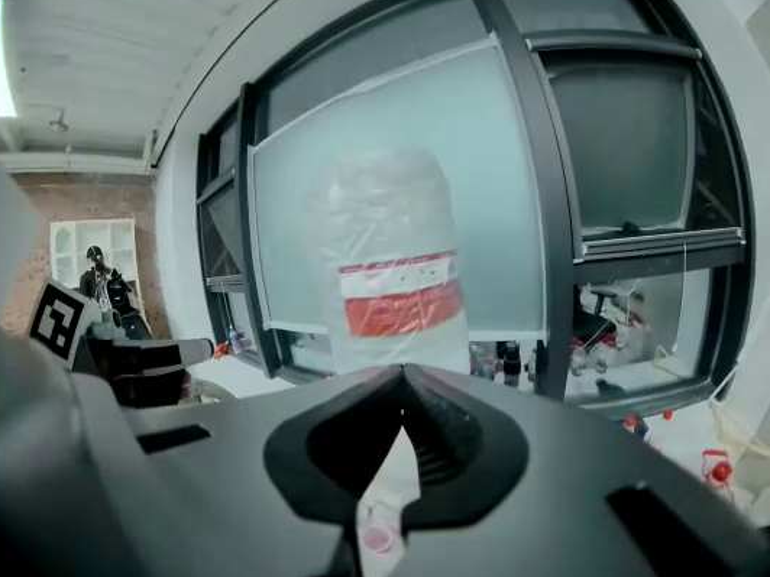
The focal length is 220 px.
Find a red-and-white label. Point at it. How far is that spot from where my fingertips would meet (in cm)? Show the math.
Where the fingertips would meet: at (390, 360), depth ≈ 10.7 cm
Red-and-white label: at (401, 295), depth ≈ 27.4 cm
Forward = object depth - fingertip depth = 27.4 - 10.7 = 16.7 cm
Right of the fingertips ≈ 0.4 cm
Down from the fingertips ≈ -0.5 cm
Distance = sqrt(forward^2 + right^2 + down^2) = sqrt(16.7^2 + 0.4^2 + (-0.5)^2) = 16.7 cm
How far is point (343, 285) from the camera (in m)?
0.29
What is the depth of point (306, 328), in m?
1.21
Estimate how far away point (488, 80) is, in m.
0.71
